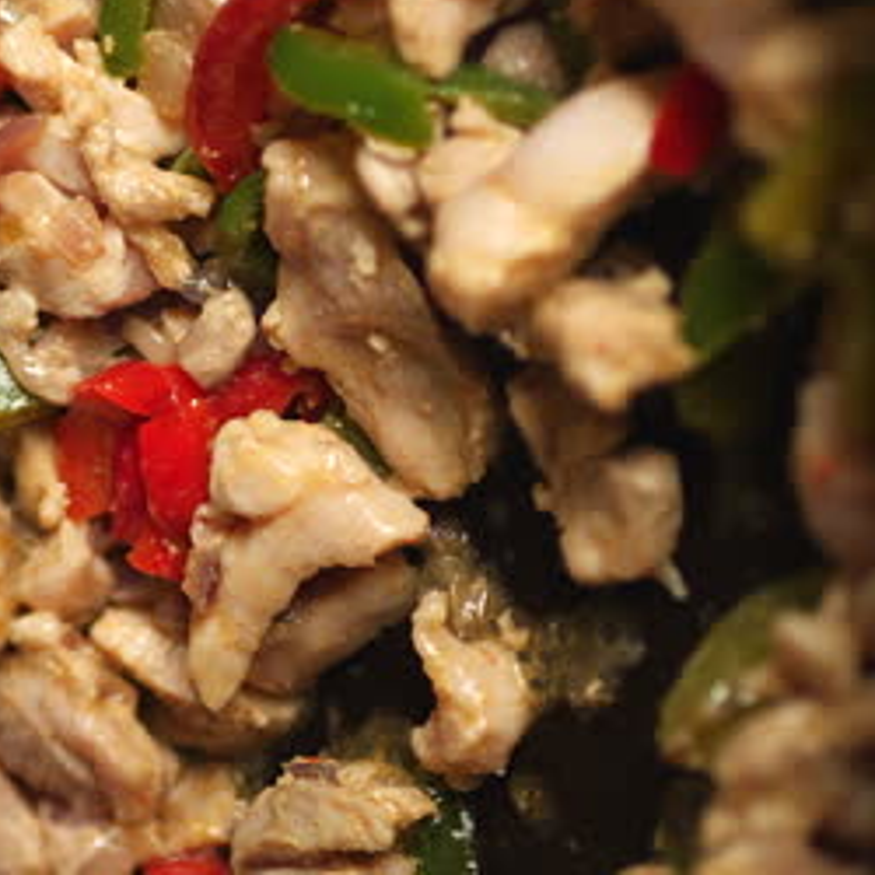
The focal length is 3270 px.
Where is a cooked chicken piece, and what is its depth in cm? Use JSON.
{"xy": [369, 323], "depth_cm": 43.9}
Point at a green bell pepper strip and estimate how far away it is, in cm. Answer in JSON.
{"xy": [726, 670], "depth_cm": 40.5}
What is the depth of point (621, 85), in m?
0.402
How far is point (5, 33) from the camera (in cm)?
47.4
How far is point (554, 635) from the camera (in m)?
0.442
